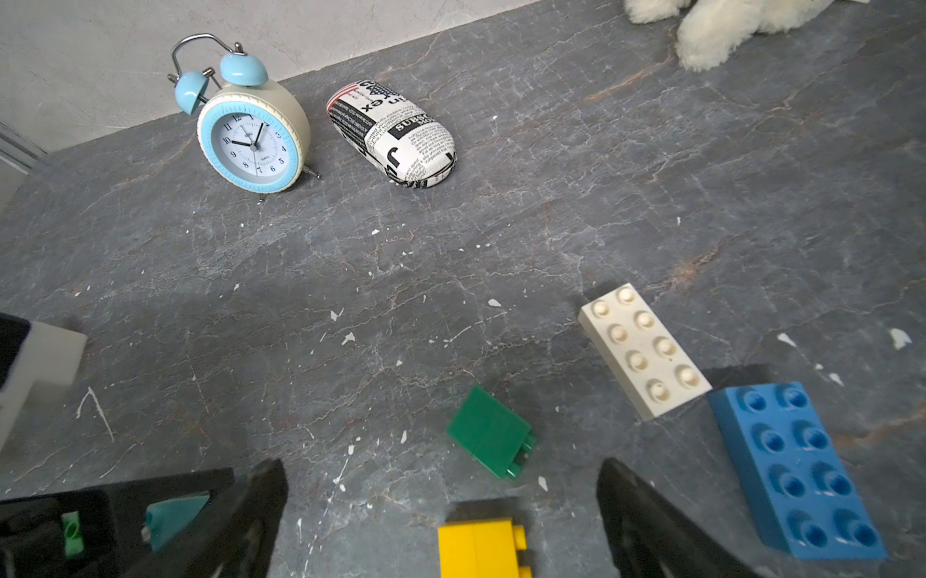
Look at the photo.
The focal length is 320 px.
Which way does the alarm clock slide in the picture if it's pulled toward the white brick at <644, 350>, right or left?
Answer:
right
If this image were projected onto a thin screen and watched from in front of the screen, would the yellow brick at <482, 548> appear to the right or left of the alarm clock?
Answer:
right
Splitting the image down the middle and listing items per half, on which half's list, right or left, does the white brick at <644, 350> appear?
Answer:
right
Suppose the wrist-camera picture is spun 180 degrees. Of the yellow brick at <482, 548> or the alarm clock, which ends up closer to the image's bottom?
Answer:
the alarm clock
Which direction, left or right in the image, do you nudge the blue brick at <796, 469> to move it farther from the green brick at <489, 439>?
Answer:
right
Viewing this photo on a small screen that starts at the top and scrolls down, which of the white brick at <644, 350> or the green brick at <489, 439> comes into view first?
Answer:
the white brick
